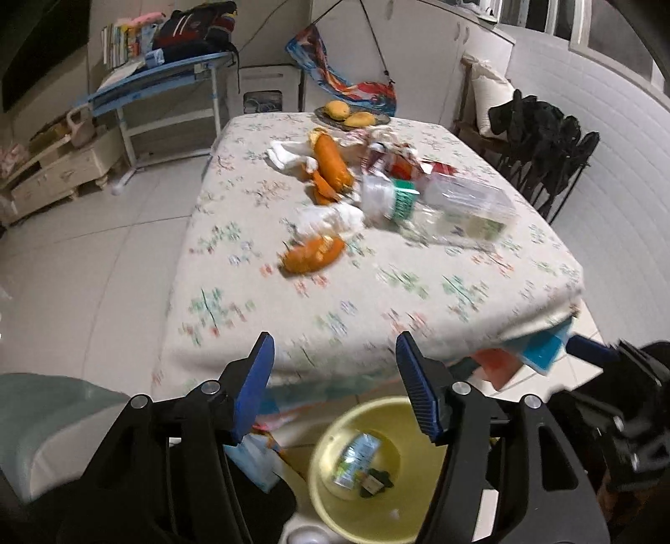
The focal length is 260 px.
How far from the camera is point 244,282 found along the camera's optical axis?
0.188 metres

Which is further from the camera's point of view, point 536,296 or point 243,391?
point 536,296

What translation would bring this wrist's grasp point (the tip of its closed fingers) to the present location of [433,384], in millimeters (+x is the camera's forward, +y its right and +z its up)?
(-53, 34, -3)

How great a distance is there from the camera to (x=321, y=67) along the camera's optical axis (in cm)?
91.3

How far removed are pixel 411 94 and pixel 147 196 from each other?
4.715 feet

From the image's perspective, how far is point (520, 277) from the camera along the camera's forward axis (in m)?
0.221

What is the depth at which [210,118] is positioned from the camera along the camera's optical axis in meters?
1.141

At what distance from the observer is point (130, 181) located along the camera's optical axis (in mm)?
1033

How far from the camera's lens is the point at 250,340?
15.9cm

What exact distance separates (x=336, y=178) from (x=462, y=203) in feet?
0.450

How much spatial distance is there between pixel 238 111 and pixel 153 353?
1141 millimetres

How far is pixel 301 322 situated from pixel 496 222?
0.205 metres

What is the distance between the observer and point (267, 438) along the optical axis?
37.2 centimetres

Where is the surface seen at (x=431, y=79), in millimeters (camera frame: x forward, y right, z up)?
(1028, 524, 1036)

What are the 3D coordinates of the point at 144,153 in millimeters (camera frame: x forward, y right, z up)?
(1179, -1195, 751)

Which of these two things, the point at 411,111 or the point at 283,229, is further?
the point at 411,111

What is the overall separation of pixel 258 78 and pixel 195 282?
3.968 ft

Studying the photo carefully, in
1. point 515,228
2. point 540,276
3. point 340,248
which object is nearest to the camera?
point 340,248

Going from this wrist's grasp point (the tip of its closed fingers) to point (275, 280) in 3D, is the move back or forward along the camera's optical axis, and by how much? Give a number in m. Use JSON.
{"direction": "forward", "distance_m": 0.063}

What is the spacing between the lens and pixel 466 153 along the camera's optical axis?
429 millimetres

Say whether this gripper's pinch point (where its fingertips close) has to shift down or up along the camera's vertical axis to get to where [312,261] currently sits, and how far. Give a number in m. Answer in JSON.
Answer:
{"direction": "up", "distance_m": 0.042}

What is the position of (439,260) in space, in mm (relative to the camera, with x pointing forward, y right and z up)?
(227, 98, 11)

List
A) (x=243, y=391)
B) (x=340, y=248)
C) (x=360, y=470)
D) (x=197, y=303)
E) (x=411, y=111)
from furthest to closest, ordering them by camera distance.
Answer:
1. (x=411, y=111)
2. (x=360, y=470)
3. (x=340, y=248)
4. (x=197, y=303)
5. (x=243, y=391)

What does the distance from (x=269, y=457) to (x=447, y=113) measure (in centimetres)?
169.6

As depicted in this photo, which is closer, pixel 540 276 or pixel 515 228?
pixel 540 276

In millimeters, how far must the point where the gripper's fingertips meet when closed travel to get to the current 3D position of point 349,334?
41

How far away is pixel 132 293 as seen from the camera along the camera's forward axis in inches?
25.09
